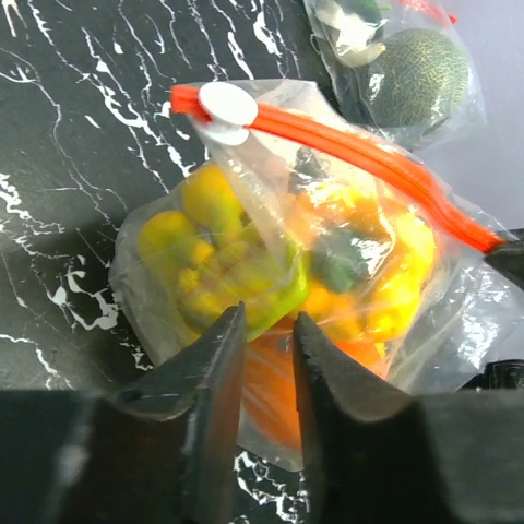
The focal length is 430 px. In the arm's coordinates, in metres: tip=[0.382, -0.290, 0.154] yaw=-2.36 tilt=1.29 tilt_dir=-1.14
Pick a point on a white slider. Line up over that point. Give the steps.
White slider: at (231, 108)
Where the gripper would land: (80, 338)
Offset right in the picture ~ -0.023 m (as if seen from straight overhead; perspective puts the point's pixel right of the landing spot)
Offset up in the picture ~ 0.071 m
Picture right, in the arm's axes = (cos(yaw), sin(yaw)) = (cos(-2.36), sin(-2.36)) = (-0.710, -0.704)
Picture up, in the arm's axes = (-sin(yaw), cos(yaw)) = (0.704, -0.710)
Move = offset right * picture right + offset up * picture up = -0.023 * (-0.710, -0.704) + 0.071 * (0.704, -0.710) = (0.066, -0.034) m
New position = tip + move = (0.382, -0.290) + (0.066, -0.034) = (0.448, -0.324) m
Distance to move = sqrt(0.066**2 + (-0.034)**2) = 0.074 m
Lined up already (within 0.02 m)? 0.074 >= 0.02, so no
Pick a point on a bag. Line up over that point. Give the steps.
Bag: at (396, 60)
Where the gripper would land: (80, 338)
Offset right in the picture ~ 0.265 m
Offset up in the picture ~ 0.304 m
Picture right, in the arm's axes = (cos(yaw), sin(yaw)) = (cos(-2.36), sin(-2.36)) = (-0.710, -0.704)
Picture up, in the arm's axes = (-sin(yaw), cos(yaw)) = (0.704, -0.710)
Move = offset right * picture right + offset up * picture up = 0.265 * (-0.710, -0.704) + 0.304 * (0.704, -0.710) = (0.026, -0.402) m
New position = tip + move = (0.382, -0.290) + (0.026, -0.402) = (0.408, -0.692) m
Distance to move = sqrt(0.026**2 + (-0.402)**2) = 0.403 m
Lined up already (within 0.02 m)? 0.403 >= 0.02, so no
